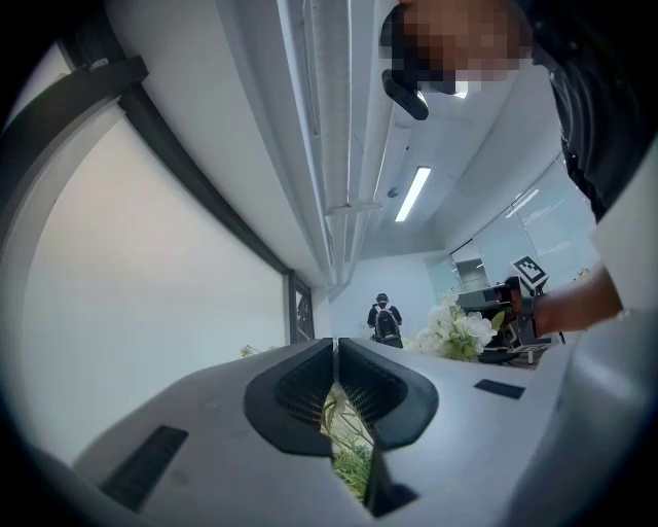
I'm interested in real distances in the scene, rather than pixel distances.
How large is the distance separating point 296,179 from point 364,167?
15.87 inches

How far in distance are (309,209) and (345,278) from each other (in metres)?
2.212

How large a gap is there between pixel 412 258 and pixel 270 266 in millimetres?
3238

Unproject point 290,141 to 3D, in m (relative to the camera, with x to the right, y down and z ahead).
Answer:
(-0.195, -0.578, 0.618)

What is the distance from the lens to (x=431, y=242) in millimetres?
3540

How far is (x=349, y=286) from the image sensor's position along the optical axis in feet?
10.752

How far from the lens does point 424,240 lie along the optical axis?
3569mm

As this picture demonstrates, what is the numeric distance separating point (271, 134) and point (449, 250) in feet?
13.762

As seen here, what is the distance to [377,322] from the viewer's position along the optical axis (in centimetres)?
219.0

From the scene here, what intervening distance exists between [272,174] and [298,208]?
54.4 cm

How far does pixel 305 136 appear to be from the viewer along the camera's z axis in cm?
63.3

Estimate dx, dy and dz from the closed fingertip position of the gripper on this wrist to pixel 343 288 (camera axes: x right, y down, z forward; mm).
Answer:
(261, 507, 3162)

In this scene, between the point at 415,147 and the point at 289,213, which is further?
the point at 415,147

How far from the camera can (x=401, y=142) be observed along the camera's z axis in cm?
162.6

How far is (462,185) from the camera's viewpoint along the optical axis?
2.340 metres

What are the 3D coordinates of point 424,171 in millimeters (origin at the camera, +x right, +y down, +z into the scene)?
(1187, -1168, 1645)

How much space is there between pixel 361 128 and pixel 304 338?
280.4cm

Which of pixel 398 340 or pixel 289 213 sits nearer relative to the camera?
pixel 289 213

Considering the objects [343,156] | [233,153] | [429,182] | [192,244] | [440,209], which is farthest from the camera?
[440,209]

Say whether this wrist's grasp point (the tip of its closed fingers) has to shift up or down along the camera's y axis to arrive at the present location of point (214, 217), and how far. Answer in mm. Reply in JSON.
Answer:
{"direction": "up", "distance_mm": 264}

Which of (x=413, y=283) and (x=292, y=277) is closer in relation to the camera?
(x=292, y=277)

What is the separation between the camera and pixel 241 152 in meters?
0.423

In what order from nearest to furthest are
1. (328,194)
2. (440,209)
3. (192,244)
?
(192,244)
(328,194)
(440,209)

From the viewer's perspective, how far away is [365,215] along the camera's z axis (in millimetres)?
1229

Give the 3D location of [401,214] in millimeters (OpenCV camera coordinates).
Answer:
(1215, -831, 2492)

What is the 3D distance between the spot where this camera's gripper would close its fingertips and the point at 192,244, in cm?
67.9

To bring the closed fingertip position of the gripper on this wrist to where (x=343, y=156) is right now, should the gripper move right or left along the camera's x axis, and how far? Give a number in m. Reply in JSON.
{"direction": "right", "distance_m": 0.057}
